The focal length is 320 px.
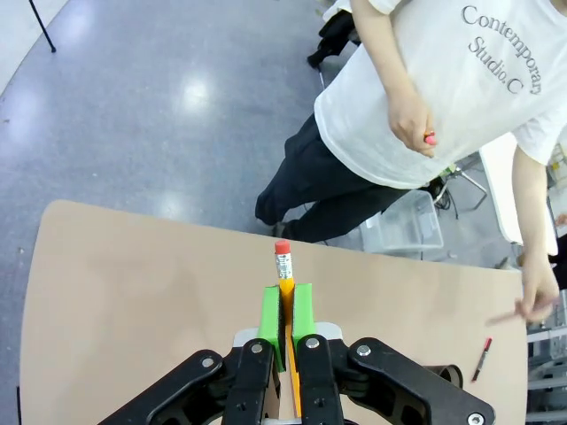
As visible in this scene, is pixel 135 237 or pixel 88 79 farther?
pixel 88 79

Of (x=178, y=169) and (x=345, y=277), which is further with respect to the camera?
(x=178, y=169)

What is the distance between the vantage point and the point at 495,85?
0.406 m

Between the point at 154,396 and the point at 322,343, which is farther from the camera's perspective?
the point at 322,343

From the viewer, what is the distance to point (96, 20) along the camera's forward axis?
152.0 centimetres

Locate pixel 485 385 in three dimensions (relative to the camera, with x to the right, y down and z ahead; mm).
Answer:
(495, 419, 619)

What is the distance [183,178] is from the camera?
145.6 centimetres

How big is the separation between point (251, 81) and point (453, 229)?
5.905ft

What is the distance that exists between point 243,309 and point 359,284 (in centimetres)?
21.6

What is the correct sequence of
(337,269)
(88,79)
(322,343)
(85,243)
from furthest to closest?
(88,79) > (337,269) > (85,243) > (322,343)

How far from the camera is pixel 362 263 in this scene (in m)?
0.571

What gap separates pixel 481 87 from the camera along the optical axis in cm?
41.9

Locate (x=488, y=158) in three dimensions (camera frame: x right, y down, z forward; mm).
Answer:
(710, -210, 974)

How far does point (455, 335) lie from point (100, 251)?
0.708 m

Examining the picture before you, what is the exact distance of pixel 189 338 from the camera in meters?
0.405

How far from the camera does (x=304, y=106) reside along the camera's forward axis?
76.78 inches

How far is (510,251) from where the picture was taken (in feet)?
8.541

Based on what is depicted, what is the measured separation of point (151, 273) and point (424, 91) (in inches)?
19.99

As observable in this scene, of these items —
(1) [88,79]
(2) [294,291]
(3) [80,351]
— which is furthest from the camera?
(1) [88,79]

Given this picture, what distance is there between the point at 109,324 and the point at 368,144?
0.575 metres

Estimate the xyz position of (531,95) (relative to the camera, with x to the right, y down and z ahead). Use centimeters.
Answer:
(40.0, -20.2, 39.3)

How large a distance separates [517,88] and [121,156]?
1503 millimetres

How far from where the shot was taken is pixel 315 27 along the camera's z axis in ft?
7.809
